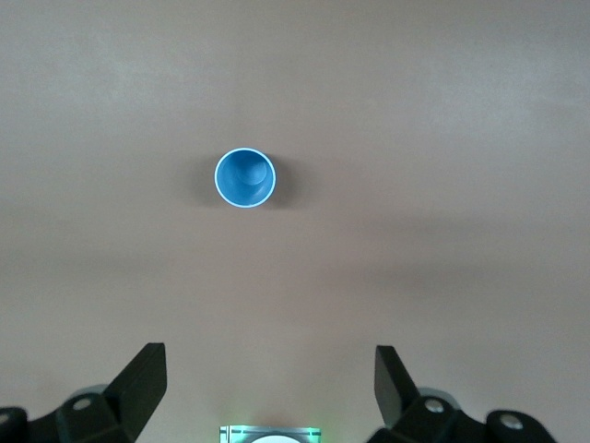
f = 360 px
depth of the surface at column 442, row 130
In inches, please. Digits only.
22.1
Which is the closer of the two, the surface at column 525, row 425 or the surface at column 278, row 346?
surface at column 525, row 425
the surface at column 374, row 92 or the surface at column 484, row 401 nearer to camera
surface at column 374, row 92
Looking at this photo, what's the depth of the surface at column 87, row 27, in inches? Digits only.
20.1
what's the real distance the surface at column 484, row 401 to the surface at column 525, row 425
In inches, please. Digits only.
28.9
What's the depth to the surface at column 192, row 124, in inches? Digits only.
21.6
